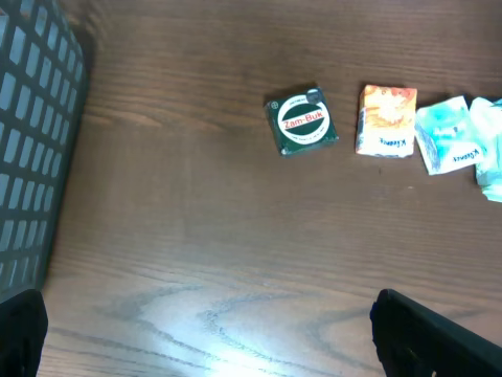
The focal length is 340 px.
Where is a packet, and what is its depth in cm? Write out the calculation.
Location: (450, 140)
Edge pixels: (438, 104), (459, 167)
Size in pixels = √((459 − 438)² + (167 − 104)²) = 66 px
Real size ≈ 7.1 cm
Depth = focal length × real size ÷ size in pixels = 340 × 7.1 ÷ 66 = 36.6 cm
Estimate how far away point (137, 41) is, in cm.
42.3
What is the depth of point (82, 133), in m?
0.413
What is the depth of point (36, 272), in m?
0.357
